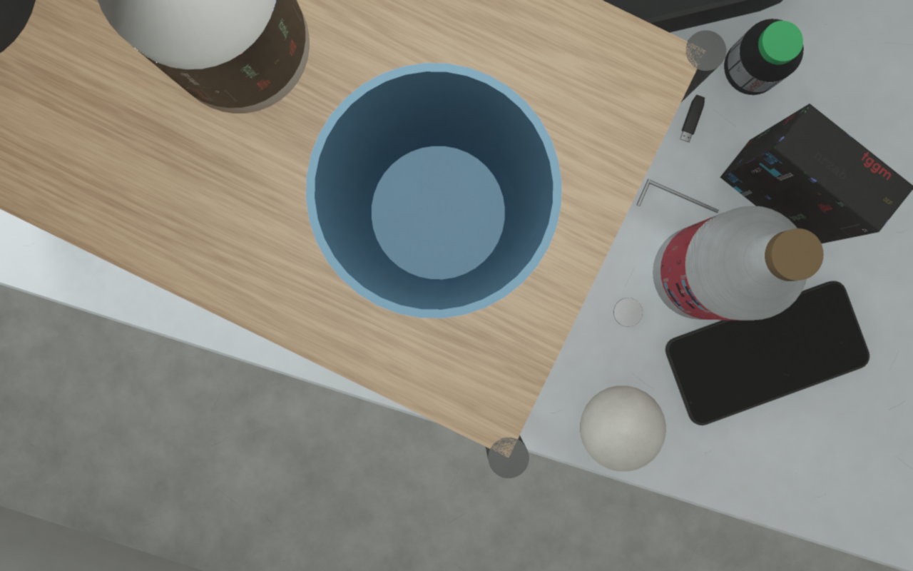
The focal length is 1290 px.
Operator: I'd like to know the distance between the cup near (x=434, y=190) and the spot at pixel (x=392, y=231). [cm]
Robot: 2.4 cm
Operator: How far away from the viewer does the spot at pixel (x=702, y=380) sit? [cm]
Robot: 103.2 cm
Operator: camera to the cup near (x=434, y=190) distance pls
[cm]
Robot: 54.3 cm
Operator: Estimate how far from the lens the bottle near (x=736, y=265) is. [cm]
Robot: 81.4 cm
Operator: How much distance separates the camera from the box near (x=817, y=178)? [cm]
Robot: 86.4 cm
